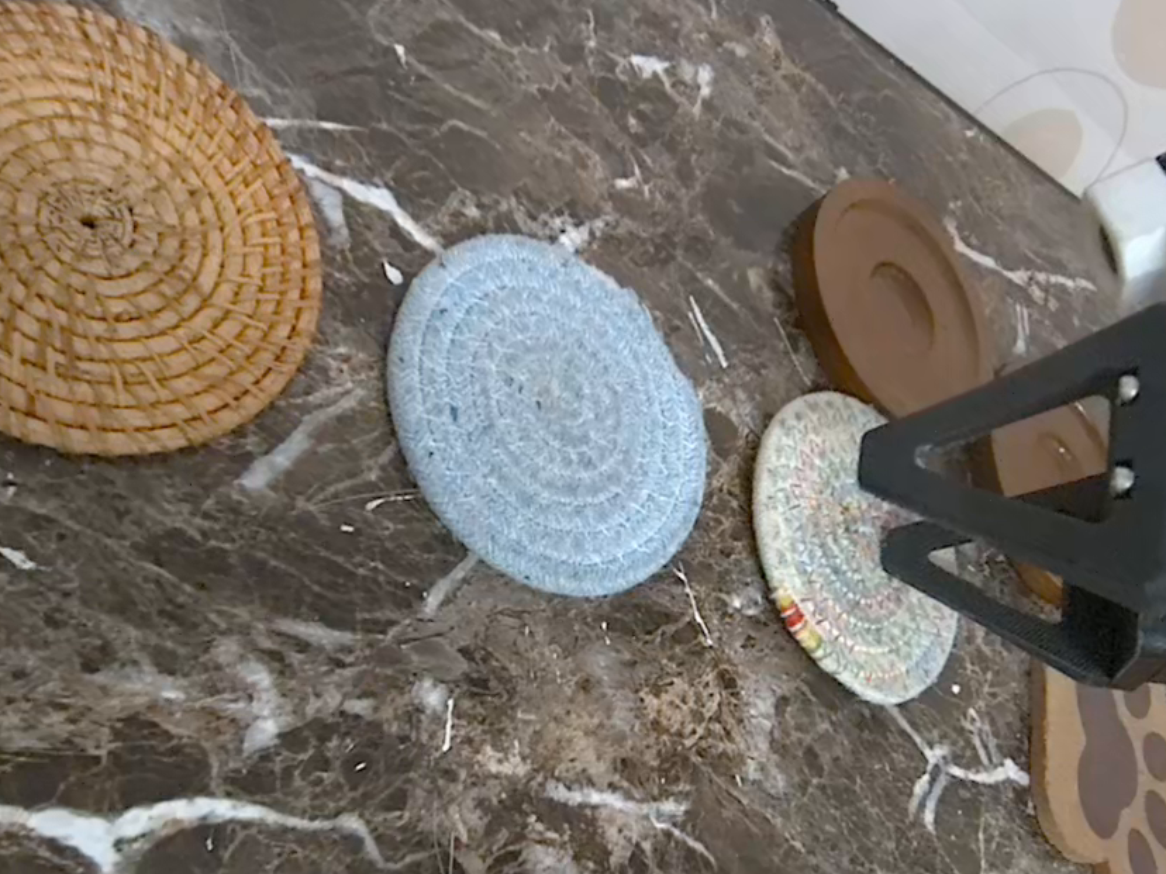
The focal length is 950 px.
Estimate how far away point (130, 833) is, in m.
0.20
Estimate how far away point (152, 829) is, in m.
0.20
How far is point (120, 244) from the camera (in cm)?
22.1
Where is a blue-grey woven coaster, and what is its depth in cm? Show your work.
Position in the image: (545, 410)
Edges: (446, 251), (638, 581)
Span in the image = sqrt((638 - 446)^2 + (581 - 251)^2) = 382 px
Actual span ≈ 10.4 cm
Distance = focal length * actual span / span in the image = 950 * 10.4 / 382 = 25.9 cm
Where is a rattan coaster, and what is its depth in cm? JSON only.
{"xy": [58, 204], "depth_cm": 21.5}
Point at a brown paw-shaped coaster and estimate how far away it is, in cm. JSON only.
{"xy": [1118, 773], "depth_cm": 39.5}
